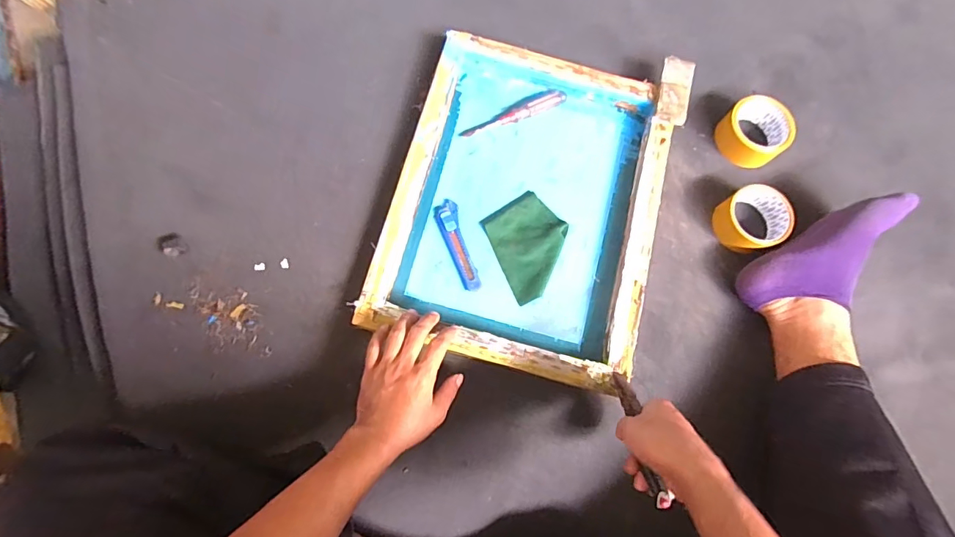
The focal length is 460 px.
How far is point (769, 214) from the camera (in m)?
0.63
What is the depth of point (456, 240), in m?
0.64
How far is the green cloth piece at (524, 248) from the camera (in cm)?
64.1
